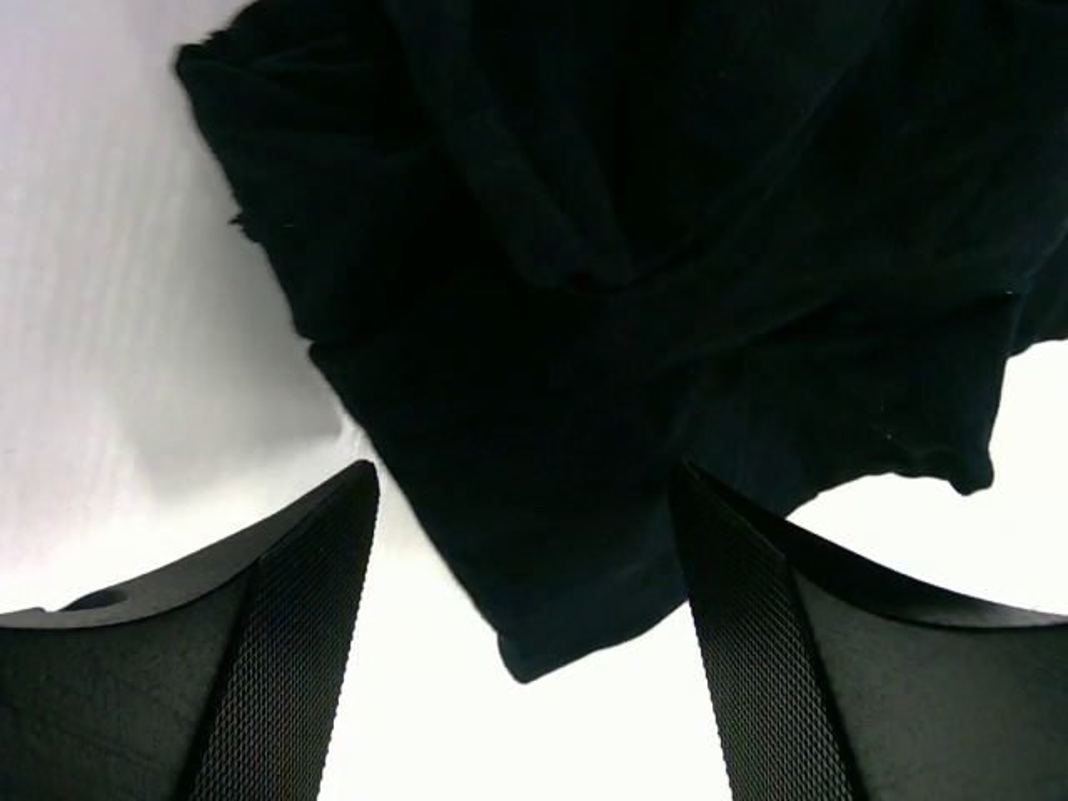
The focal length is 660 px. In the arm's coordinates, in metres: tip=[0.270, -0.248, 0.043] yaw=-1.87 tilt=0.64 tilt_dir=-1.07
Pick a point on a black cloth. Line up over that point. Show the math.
Black cloth: at (588, 242)
Going straight down, the gripper lands at: (520, 484)
Offset right in the picture ≈ -0.009 m (measured in the arm's xy plane; from this camera angle, the point appears right of the landing spot)
Offset up in the picture ≈ 0.061 m
Picture right, in the arm's axes = (cos(yaw), sin(yaw)) = (cos(-1.87), sin(-1.87)) = (-0.295, -0.956)
Picture up, in the arm's axes = (-sin(yaw), cos(yaw)) = (0.956, -0.295)
Move = offset right × picture right + offset up × picture up = -0.009 × (-0.295, -0.956) + 0.061 × (0.956, -0.295) = (0.061, -0.009) m
Goal = tip + move = (0.270, -0.248) + (0.061, -0.009) = (0.331, -0.257) m
Distance to move = √(0.061² + (-0.009)²) = 0.062 m
Lined up already (within 0.02 m)? 0.062 ≥ 0.02, so no
